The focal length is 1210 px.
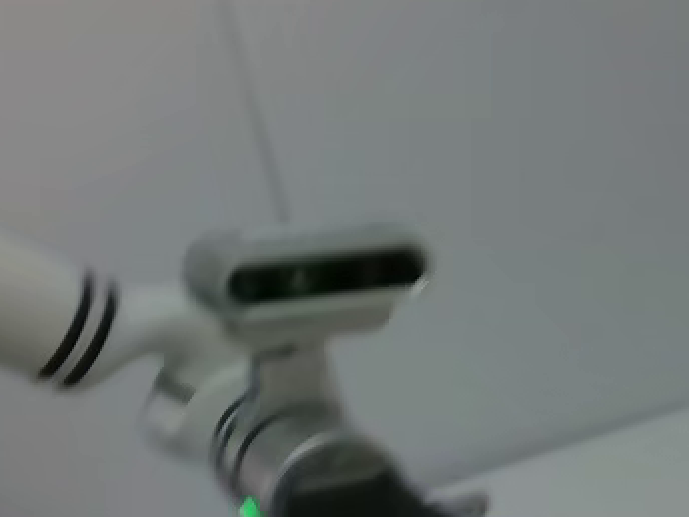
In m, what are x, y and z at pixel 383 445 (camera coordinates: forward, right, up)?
(0.943, 0.030, -0.146)

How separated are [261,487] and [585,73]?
22.10 inches

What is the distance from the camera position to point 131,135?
89.2cm

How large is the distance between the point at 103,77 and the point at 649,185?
0.427 m

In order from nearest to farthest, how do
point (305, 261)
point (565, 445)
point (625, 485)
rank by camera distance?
point (305, 261), point (625, 485), point (565, 445)

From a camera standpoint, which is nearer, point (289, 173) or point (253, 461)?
point (253, 461)

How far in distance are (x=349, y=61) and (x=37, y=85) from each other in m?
0.219

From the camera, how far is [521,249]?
952 mm

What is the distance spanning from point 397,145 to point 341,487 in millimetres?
498

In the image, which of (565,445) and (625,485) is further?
(565,445)

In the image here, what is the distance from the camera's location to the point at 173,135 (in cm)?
89.7

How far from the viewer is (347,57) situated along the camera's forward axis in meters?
0.913

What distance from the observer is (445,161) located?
0.934 meters

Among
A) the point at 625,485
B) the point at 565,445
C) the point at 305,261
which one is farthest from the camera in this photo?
the point at 565,445

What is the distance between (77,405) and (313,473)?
0.460 metres

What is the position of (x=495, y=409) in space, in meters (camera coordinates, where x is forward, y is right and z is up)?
(0.960, 0.121, -0.121)

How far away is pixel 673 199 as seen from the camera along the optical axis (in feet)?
3.186

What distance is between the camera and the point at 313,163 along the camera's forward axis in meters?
0.916

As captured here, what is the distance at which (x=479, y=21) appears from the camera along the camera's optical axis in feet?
3.047

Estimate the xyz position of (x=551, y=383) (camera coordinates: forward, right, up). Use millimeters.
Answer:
(967, 167, -101)

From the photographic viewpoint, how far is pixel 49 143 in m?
0.882

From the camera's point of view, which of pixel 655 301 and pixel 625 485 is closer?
pixel 625 485

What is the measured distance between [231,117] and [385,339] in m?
0.203
